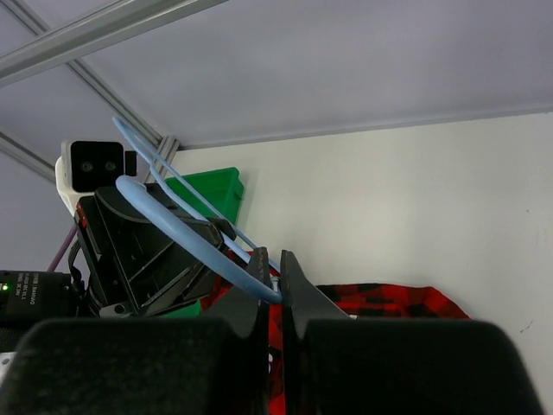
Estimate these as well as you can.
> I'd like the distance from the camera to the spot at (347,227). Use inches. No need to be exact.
27 in
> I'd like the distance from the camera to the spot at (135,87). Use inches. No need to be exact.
35 in
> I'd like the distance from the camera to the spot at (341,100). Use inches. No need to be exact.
30 in
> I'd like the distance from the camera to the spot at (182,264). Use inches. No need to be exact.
8 in
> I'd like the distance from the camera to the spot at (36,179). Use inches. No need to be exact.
30 in
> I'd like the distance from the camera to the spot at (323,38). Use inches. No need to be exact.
25 in
